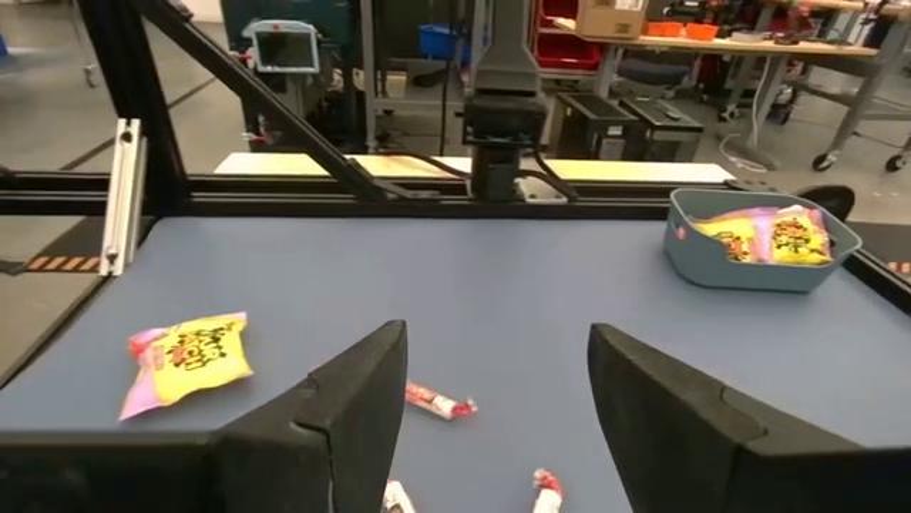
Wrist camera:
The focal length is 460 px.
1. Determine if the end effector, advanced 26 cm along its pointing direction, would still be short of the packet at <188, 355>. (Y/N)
N
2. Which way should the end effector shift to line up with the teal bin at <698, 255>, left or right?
right
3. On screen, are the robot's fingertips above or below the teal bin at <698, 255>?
below
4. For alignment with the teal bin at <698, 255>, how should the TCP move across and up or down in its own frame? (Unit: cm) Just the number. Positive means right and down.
[21.3, 9.3]
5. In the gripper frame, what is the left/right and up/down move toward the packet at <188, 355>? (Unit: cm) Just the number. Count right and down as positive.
[-19.2, 11.4]
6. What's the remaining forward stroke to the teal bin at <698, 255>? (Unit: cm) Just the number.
30.6
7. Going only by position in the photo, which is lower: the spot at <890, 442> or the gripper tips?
the spot at <890, 442>
